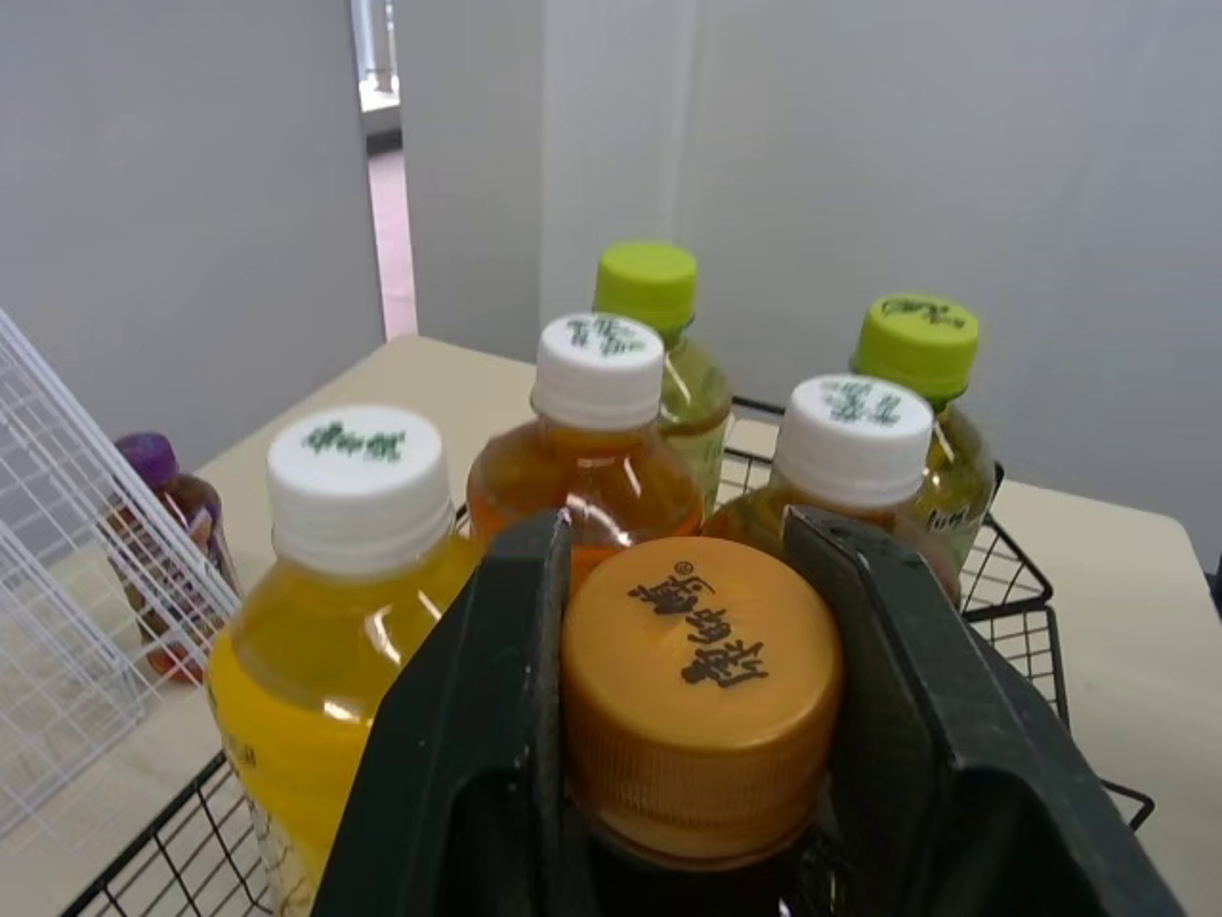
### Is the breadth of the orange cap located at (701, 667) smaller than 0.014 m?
No.

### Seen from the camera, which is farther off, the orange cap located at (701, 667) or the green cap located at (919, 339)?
The green cap.

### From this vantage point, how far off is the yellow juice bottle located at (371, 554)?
0.123 m.

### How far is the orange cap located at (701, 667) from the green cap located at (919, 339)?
0.149 m.

